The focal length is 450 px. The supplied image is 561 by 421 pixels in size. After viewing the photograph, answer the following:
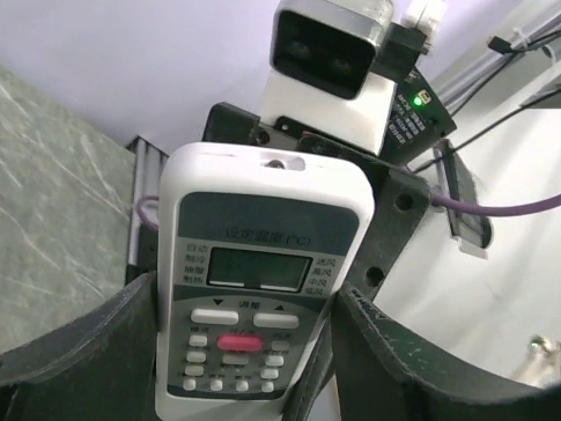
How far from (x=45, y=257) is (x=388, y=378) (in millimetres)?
456

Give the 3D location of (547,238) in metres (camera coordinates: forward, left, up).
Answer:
(1.281, -0.750, -0.080)

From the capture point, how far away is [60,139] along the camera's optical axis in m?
0.584

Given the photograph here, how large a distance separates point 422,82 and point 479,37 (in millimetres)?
594

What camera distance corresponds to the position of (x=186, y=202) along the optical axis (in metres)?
0.108

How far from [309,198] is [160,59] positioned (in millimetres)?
612

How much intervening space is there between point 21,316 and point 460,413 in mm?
432

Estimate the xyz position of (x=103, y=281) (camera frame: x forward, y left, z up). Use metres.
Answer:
(0.494, 0.197, -0.079)

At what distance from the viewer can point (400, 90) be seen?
9.95 inches

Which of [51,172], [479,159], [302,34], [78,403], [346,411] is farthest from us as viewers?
[479,159]

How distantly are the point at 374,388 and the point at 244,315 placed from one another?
59 millimetres

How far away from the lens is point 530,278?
1.380 metres

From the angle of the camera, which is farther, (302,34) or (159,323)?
(302,34)

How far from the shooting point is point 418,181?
19.9 cm

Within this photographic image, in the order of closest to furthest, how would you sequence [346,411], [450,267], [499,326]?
[346,411] < [450,267] < [499,326]

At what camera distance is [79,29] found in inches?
23.86

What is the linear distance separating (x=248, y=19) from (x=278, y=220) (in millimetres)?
595

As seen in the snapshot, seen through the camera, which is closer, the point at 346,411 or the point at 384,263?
the point at 346,411

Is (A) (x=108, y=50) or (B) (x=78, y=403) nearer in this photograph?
(B) (x=78, y=403)

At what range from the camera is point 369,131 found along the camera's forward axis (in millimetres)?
214

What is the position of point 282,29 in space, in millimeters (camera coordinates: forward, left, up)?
(183, -1, 72)

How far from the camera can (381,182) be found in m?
0.197

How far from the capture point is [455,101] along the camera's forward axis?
79.5 cm
